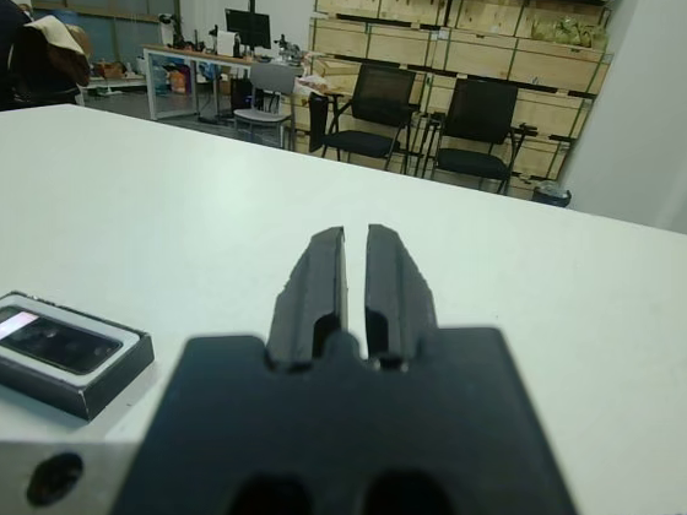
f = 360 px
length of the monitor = 1.4 feet.
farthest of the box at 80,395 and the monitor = The monitor.
